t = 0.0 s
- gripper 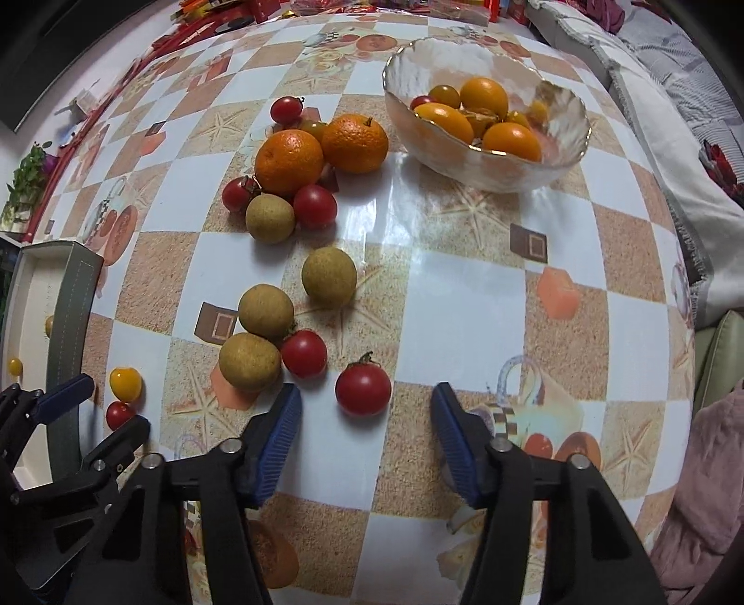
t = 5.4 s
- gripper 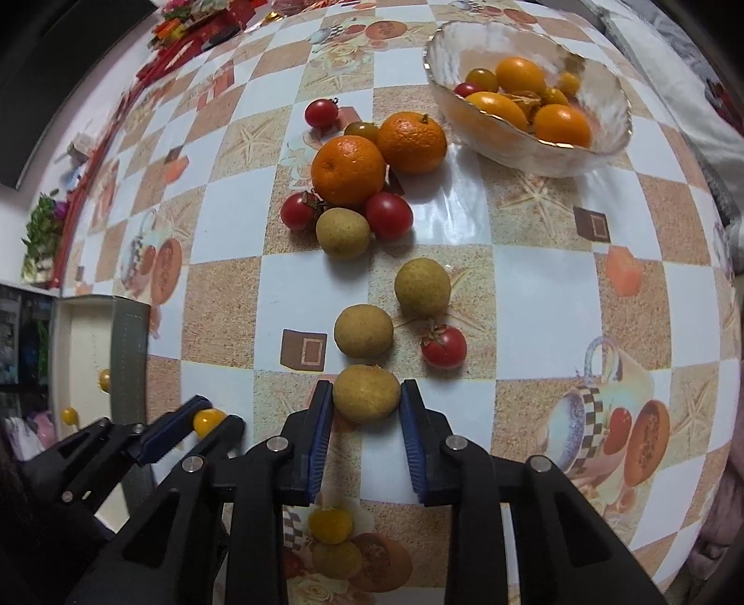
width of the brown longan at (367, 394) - 2.6 cm
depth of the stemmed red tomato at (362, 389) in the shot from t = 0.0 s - 10.9 cm
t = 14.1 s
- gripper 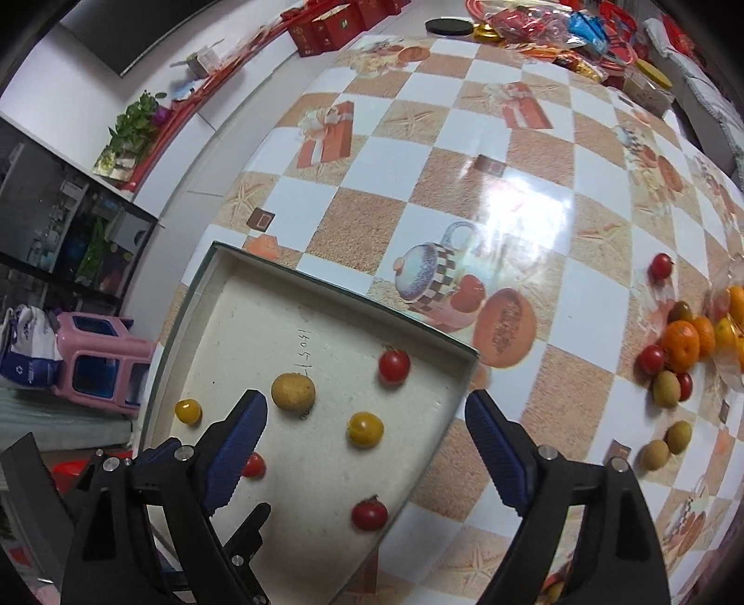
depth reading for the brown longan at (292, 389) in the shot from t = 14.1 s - 16.4 cm
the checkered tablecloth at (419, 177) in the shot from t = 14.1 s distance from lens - 20.7 cm
